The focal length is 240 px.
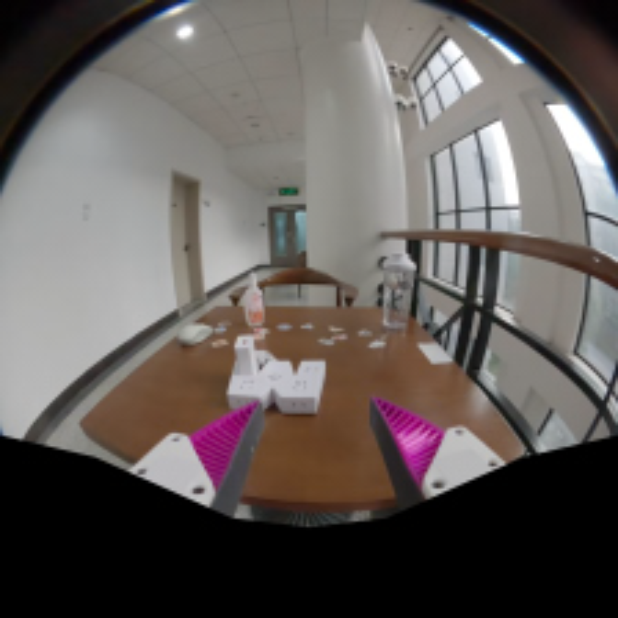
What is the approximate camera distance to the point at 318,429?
0.299 metres

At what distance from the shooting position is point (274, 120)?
325.2cm

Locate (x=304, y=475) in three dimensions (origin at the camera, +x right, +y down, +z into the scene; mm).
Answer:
(-5, 187, 221)

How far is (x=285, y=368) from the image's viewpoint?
39.7cm

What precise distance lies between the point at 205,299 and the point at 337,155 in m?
3.236

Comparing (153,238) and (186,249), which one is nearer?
(153,238)

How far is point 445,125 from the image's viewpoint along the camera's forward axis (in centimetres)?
372.6

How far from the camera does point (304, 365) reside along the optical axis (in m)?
0.404

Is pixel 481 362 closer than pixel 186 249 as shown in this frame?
Yes

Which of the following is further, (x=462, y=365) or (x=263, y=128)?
(x=263, y=128)

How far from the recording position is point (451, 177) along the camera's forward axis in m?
4.736

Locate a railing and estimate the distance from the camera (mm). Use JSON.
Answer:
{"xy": [489, 280], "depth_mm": 497}

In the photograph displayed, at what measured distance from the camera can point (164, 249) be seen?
2.649 m

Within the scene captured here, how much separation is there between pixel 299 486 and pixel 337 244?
1615mm

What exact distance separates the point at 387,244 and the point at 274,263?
634.9 cm

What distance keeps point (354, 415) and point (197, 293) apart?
13.111 feet

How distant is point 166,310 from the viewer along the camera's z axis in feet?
9.040

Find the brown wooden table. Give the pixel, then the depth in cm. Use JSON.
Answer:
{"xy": [166, 409], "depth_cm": 31.2}

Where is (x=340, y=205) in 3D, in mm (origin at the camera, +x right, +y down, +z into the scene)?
(222, -731, 1602)

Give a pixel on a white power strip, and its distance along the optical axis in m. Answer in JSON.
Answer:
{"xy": [282, 387], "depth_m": 0.340}

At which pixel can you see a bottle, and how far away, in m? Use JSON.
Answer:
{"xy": [255, 299], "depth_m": 0.647}

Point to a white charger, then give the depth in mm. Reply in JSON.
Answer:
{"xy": [252, 354], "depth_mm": 372}
